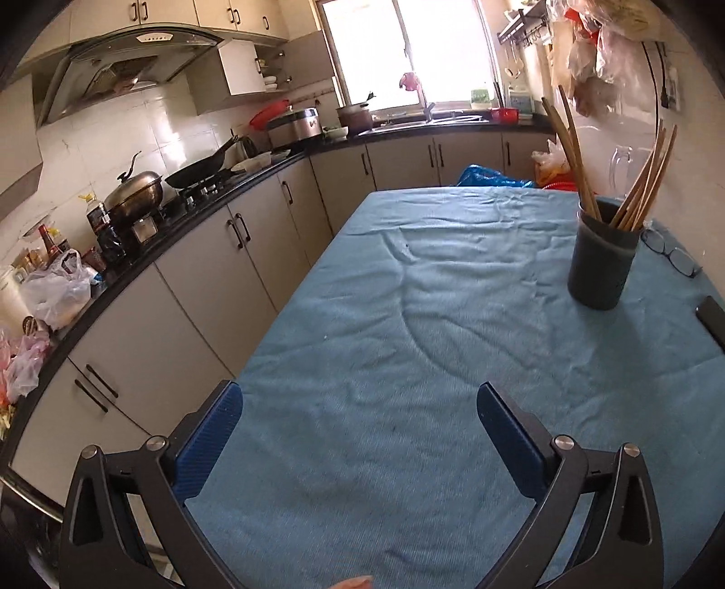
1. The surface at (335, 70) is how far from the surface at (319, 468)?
about 88.6 inches
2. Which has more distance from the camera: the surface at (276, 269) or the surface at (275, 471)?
the surface at (276, 269)
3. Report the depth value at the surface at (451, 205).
about 19.2 inches
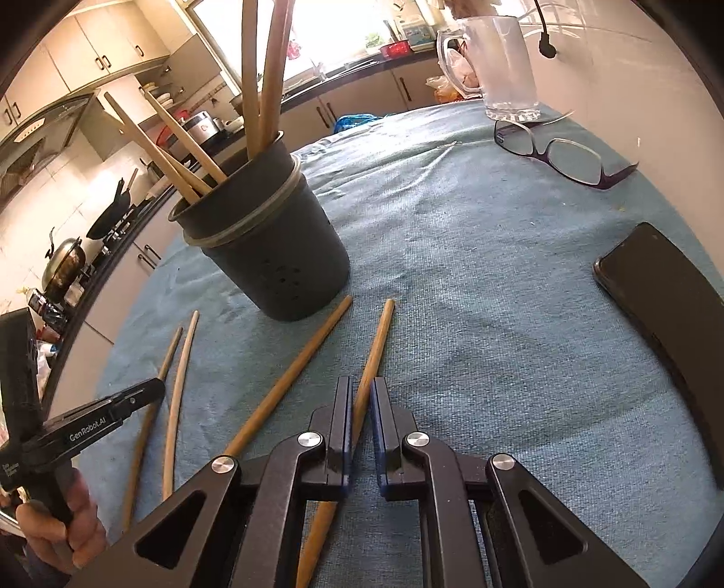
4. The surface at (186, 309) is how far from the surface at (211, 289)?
about 1.6 inches
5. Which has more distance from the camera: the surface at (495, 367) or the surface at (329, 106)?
the surface at (329, 106)
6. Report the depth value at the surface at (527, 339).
about 4.4 inches
